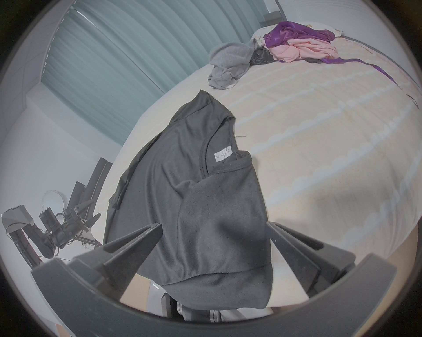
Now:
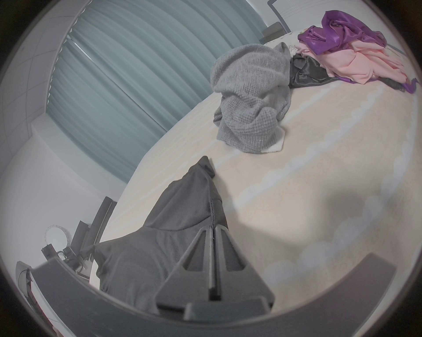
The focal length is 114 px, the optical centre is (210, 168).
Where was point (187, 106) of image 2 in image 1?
[184, 72]
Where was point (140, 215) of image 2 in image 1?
[158, 131]
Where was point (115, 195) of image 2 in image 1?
[109, 156]
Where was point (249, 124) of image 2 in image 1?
[220, 76]
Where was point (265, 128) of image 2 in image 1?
[225, 78]
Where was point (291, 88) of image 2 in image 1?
[250, 65]
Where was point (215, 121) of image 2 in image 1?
[209, 80]
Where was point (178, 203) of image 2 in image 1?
[189, 107]
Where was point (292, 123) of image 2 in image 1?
[241, 79]
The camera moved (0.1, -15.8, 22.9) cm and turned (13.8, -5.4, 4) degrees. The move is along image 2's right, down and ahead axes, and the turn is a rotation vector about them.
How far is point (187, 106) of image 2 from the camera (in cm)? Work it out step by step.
Match in image 1: (184, 72)
Lens distortion: too large to triangulate
Depth ≈ 121.4 cm
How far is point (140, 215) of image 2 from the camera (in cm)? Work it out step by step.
Match in image 1: (158, 131)
Lens distortion: too large to triangulate
Depth ≈ 26.5 cm
